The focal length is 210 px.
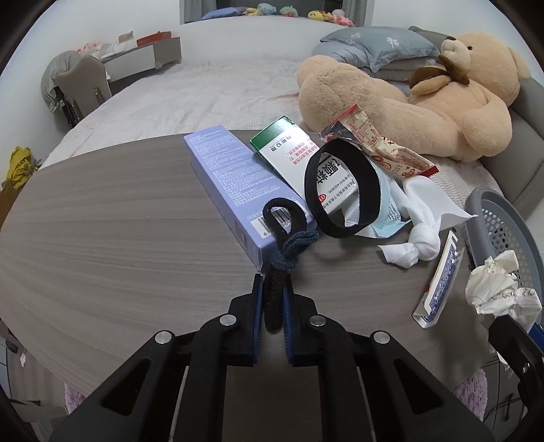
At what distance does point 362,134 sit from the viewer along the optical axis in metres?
0.155

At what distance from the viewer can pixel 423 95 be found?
0.487 m

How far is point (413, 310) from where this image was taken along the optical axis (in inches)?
4.77

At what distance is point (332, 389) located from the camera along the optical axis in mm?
44

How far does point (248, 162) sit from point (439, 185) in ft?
1.648

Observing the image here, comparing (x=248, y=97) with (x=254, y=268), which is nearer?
(x=254, y=268)

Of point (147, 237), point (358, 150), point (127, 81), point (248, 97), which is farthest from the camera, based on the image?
point (127, 81)

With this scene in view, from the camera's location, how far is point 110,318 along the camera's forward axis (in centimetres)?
10.5

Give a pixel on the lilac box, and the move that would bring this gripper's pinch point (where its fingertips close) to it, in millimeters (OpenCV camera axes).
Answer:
[231,190], offset (-27, -60, 6)

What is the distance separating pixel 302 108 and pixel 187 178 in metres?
0.296

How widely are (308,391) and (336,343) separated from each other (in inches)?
2.36

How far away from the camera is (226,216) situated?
0.491 ft

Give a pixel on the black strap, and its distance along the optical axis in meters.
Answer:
(274, 306), 0.109 meters

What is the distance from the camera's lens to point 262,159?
15.6cm

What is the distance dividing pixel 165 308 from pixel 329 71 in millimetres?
398

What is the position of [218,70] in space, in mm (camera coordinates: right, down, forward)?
(-308, -890, 904)

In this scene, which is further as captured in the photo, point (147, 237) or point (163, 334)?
point (147, 237)

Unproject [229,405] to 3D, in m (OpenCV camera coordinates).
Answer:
(-0.024, 0.101, 0.084)

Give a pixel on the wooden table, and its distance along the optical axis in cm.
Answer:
(119, 221), 15.6 cm

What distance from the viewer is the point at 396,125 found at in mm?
361

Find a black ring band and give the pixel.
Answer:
(340, 190)

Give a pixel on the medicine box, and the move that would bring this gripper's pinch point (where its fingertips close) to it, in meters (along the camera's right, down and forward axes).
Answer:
[299, 163], offset (0.019, -0.079, 0.008)
